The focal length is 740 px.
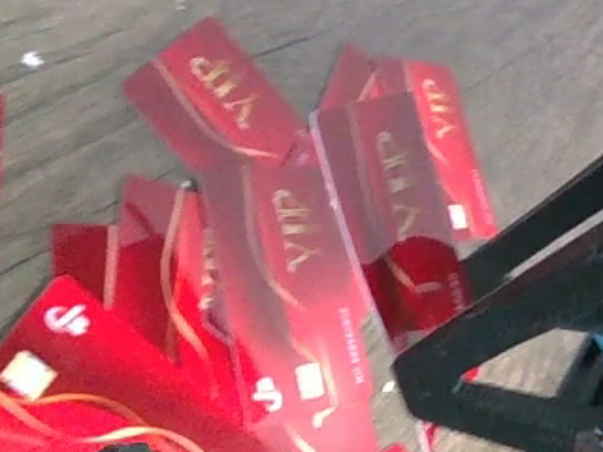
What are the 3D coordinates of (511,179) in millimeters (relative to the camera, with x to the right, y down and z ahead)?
(105, -23, 361)

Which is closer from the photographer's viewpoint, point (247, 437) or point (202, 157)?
point (247, 437)

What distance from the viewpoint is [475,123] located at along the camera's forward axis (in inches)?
14.00

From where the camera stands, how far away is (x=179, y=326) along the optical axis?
224 millimetres

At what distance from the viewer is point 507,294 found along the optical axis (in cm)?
14.2

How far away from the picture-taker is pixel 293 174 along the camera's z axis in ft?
0.883

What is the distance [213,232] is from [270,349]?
4.2 cm

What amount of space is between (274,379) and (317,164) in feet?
0.274

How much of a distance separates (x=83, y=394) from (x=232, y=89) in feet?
0.390

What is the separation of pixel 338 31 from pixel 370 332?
129mm

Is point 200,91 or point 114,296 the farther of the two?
point 200,91

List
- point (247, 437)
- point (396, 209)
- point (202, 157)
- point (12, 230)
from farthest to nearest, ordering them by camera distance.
point (202, 157), point (247, 437), point (12, 230), point (396, 209)

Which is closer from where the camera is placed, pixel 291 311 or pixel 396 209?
pixel 396 209

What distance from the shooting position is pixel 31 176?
212mm

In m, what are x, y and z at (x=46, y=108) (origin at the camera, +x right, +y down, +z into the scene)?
(-0.074, -0.034, 0.220)

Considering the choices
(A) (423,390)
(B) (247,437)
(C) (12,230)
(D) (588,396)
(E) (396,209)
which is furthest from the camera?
(D) (588,396)

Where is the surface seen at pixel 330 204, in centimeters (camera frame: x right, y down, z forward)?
(1.1, -0.8, 27.9)

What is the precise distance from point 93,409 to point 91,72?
0.334ft

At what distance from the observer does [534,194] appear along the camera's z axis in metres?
0.370

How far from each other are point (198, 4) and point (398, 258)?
0.141m

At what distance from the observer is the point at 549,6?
1.452ft

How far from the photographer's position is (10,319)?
19.7 cm

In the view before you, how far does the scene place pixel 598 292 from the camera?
125 mm
